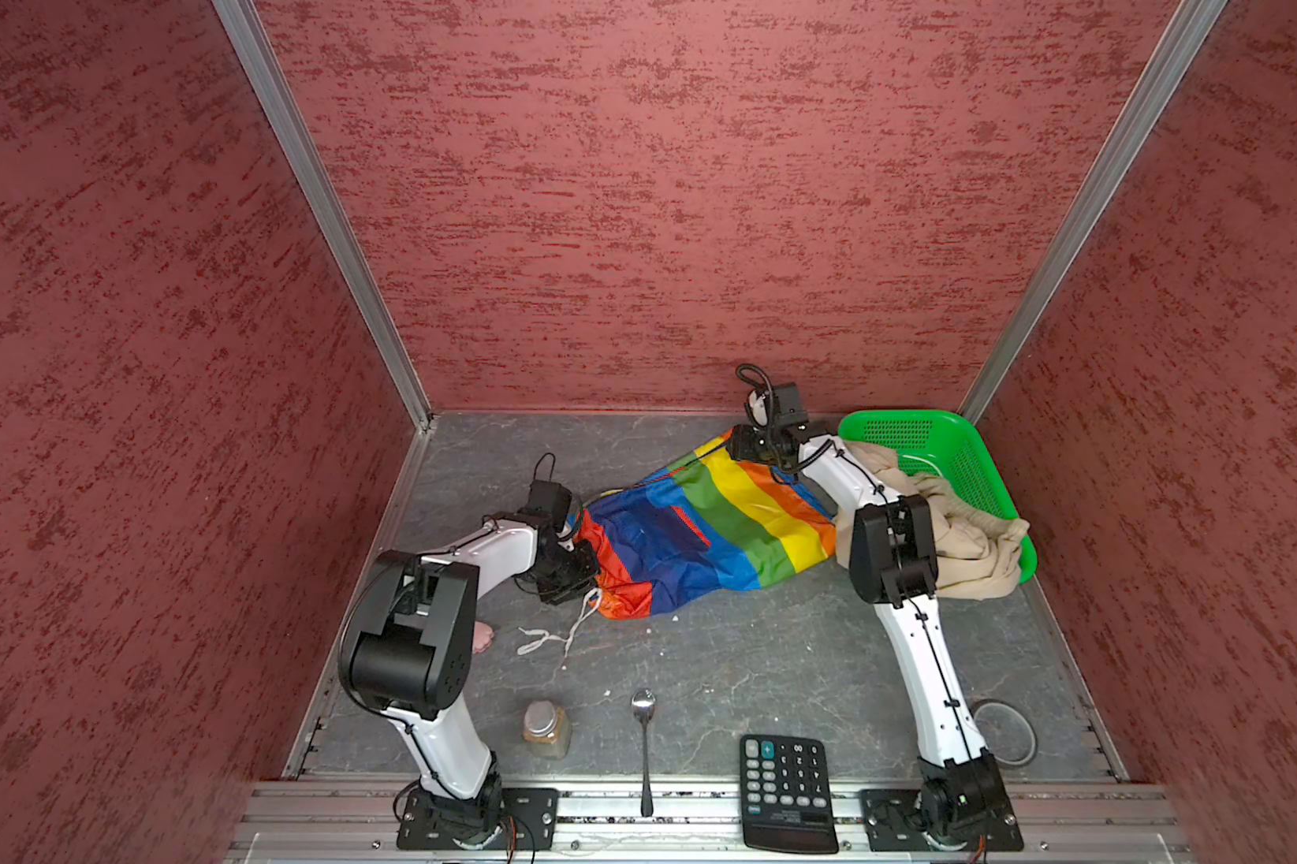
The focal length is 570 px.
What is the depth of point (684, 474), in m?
1.119
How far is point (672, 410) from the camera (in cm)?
128.6
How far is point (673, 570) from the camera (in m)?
0.921
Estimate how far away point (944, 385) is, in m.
1.224
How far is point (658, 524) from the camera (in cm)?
102.0
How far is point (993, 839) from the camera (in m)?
0.740
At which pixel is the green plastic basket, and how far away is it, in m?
(943, 444), 1.097 m
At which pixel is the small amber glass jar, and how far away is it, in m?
(547, 728), 0.724 m
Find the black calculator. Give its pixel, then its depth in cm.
(788, 795), 75.6 cm
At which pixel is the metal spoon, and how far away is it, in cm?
(645, 702), 84.2 cm
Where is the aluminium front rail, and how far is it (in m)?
(1104, 819), 0.773 m
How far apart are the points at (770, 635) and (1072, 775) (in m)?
0.449
